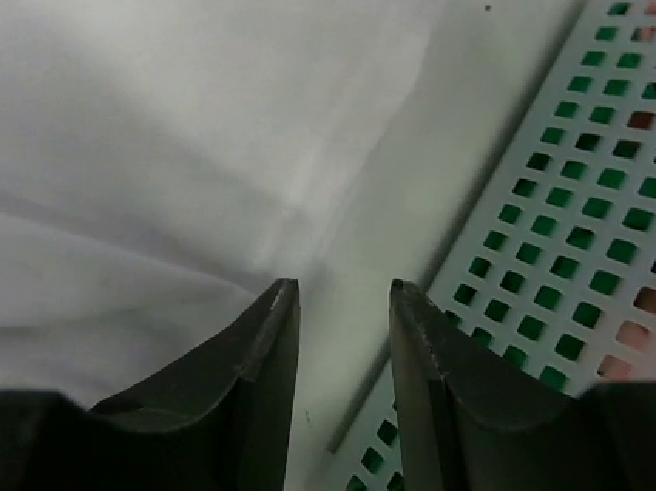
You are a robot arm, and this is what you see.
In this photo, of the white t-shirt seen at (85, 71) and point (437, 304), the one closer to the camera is the white t-shirt seen at (85, 71).
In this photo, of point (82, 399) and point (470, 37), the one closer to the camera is point (82, 399).
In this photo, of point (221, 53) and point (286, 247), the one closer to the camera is point (221, 53).
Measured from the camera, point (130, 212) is 5.0 in away.
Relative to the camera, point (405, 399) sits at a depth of 4.4 in.
